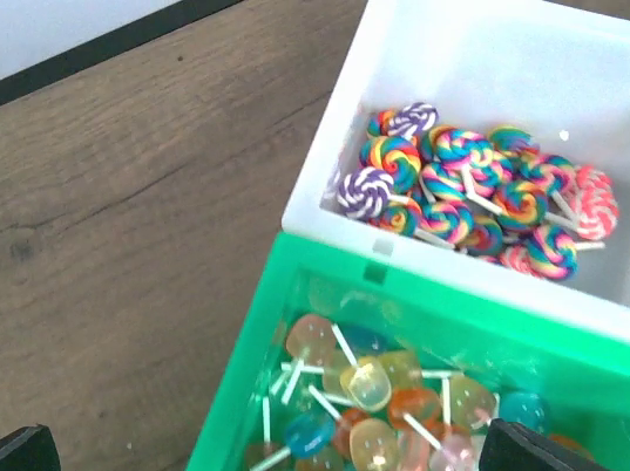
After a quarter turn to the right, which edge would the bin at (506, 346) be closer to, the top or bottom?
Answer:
bottom
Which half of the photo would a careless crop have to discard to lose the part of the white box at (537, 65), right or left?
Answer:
right
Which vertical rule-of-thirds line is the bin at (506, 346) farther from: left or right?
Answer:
left
